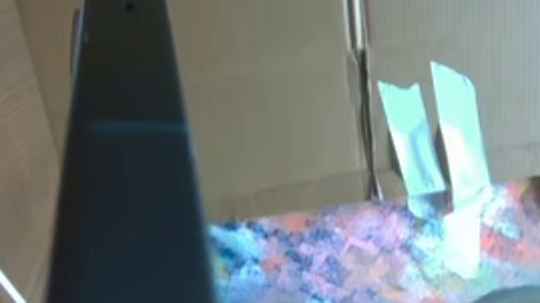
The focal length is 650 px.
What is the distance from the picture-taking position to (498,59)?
0.949 metres

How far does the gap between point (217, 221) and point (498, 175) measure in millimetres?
396

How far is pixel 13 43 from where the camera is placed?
816 mm

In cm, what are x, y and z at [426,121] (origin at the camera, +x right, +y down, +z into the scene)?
(20.4, -3.7, 96.6)

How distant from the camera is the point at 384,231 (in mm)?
1020

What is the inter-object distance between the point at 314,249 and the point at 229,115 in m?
0.250

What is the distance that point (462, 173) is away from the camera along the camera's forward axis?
995mm

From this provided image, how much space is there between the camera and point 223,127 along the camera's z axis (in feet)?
3.080

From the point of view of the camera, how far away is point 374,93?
94.6 cm

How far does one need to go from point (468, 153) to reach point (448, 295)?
231 millimetres

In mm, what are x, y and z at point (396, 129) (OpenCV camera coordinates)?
(166, -27, 966)

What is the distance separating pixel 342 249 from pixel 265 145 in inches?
8.15

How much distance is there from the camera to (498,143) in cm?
98.7

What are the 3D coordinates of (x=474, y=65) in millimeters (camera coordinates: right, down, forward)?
(258, -109, 949)

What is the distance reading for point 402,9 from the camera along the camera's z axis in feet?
3.004

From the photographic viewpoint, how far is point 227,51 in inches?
35.65

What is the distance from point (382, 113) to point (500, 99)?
0.152 metres
